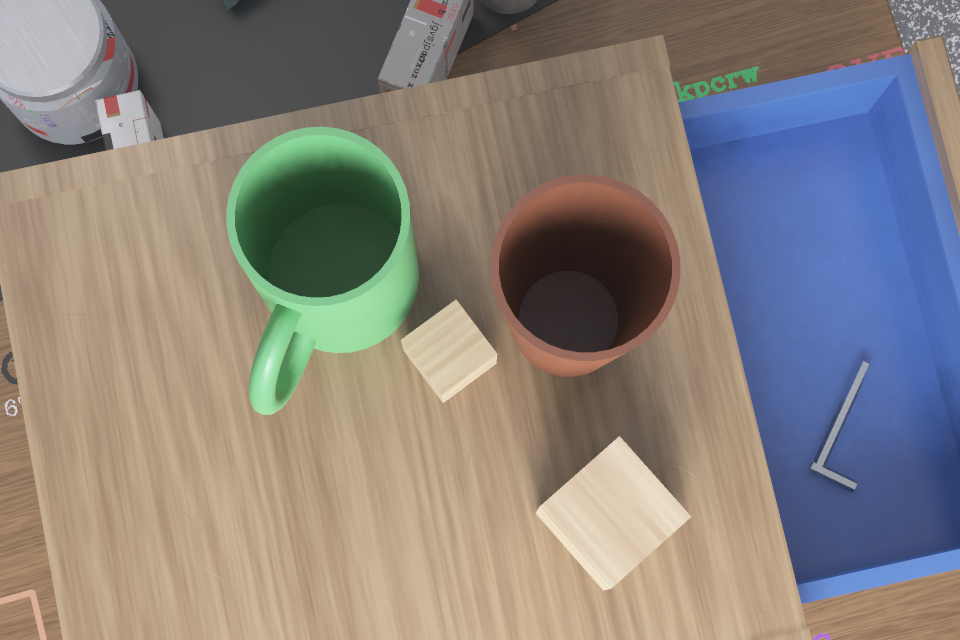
Query: I need the actual distance from the cube @ column 612, row 514 to the block @ column 449, row 351, not the on-screen one. Report lengths in mm.
Result: 92 mm
Query: Need depth of the hex key @ column 836, row 430 from the camera. Report lengths in mm.
Result: 806 mm
Query: What's the z-distance of the spot at pixel column 34, row 87 from the camera? Report lengths in mm.
Result: 1031 mm
Query: Estimate the distance from the camera to the cup @ column 583, row 272. Report lengths in mm.
Result: 728 mm
Query: What's the z-distance of the cube @ column 612, row 514 from the camera? Report lengths in mm.
Result: 676 mm
Query: The block @ column 449, row 351 closer than 400 mm to the lens?
Result: no
